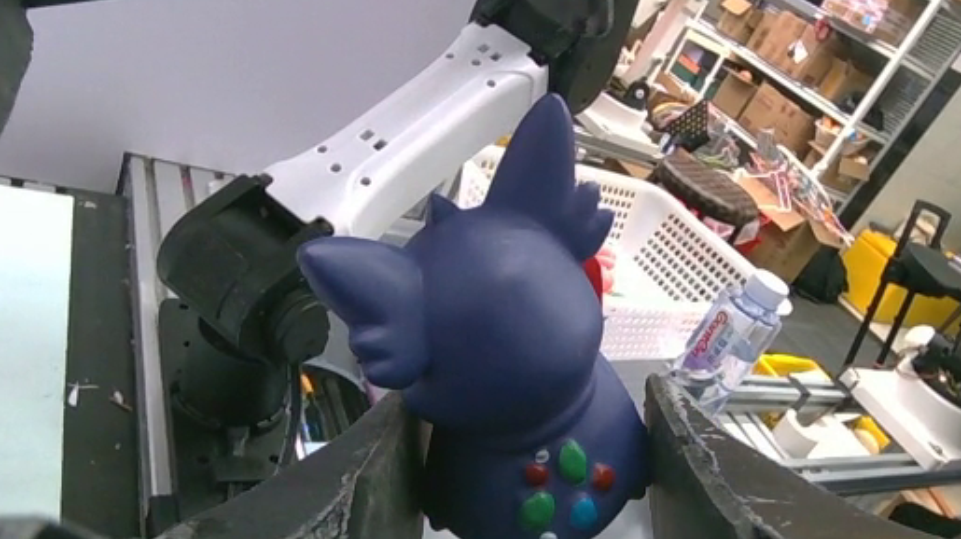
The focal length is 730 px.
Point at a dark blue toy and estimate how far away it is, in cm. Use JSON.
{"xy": [476, 319], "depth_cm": 11.0}
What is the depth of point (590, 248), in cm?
12.5
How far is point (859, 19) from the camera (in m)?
3.932
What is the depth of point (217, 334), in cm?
40.5
